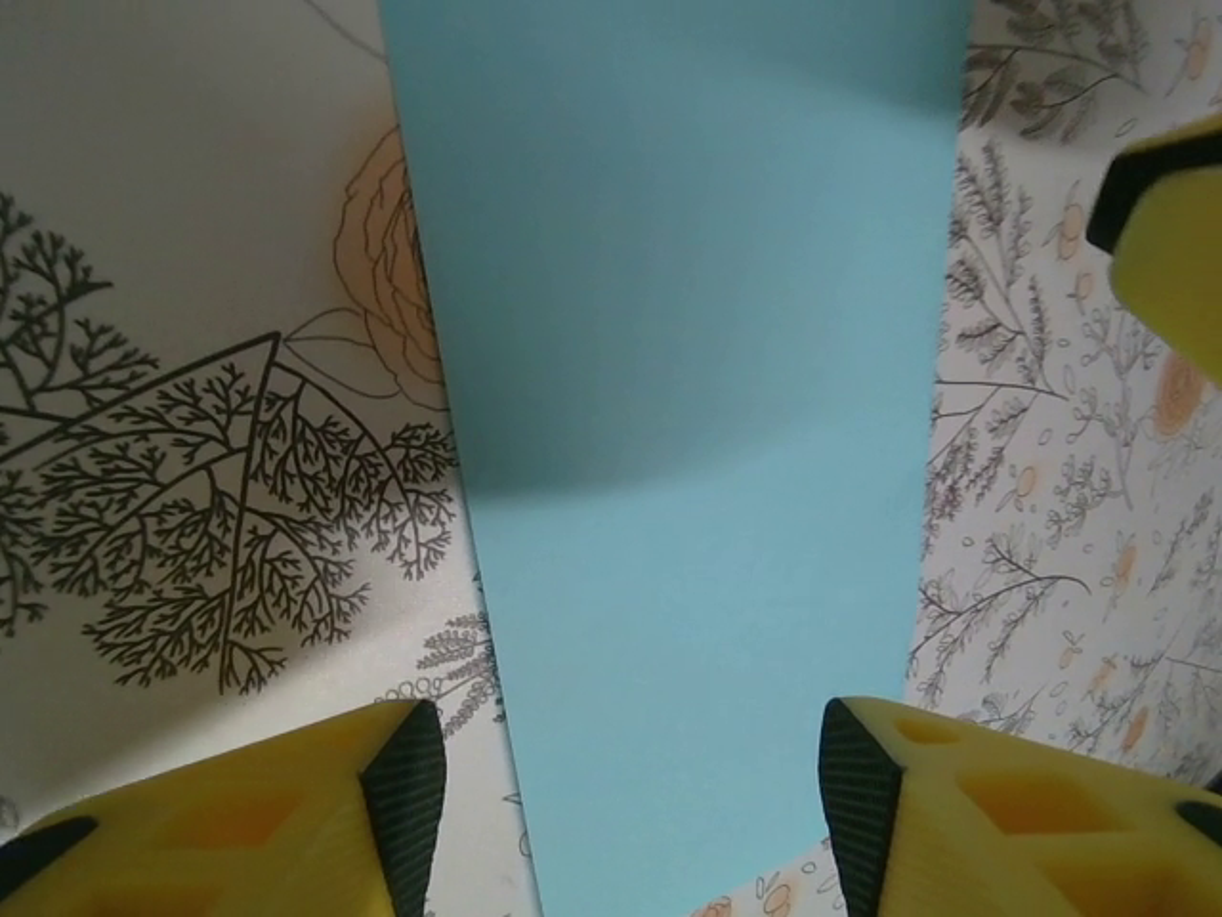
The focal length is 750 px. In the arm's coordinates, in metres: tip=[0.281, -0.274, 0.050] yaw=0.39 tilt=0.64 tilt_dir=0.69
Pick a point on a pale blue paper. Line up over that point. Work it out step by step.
Pale blue paper: at (684, 199)
Where the gripper would land: (506, 625)
Error right in the image ≈ 0.035 m
Error up in the image ≈ 0.066 m
Image right, in the arm's axes = (cos(yaw), sin(yaw)) = (cos(0.39), sin(0.39)) = (0.925, 0.380)
Image up, in the arm's axes = (-sin(yaw), cos(yaw)) = (-0.380, 0.925)
Move = error right * image right + error up * image up = 0.035 * (0.925, 0.380) + 0.066 * (-0.380, 0.925) = (0.007, 0.074) m
New position = tip + move = (0.281, -0.274) + (0.007, 0.074) = (0.288, -0.200) m
Length of the move = sqrt(0.007^2 + 0.074^2) = 0.074 m
Lined up to begin with (within 0.02 m)? 0.074 >= 0.02, so no
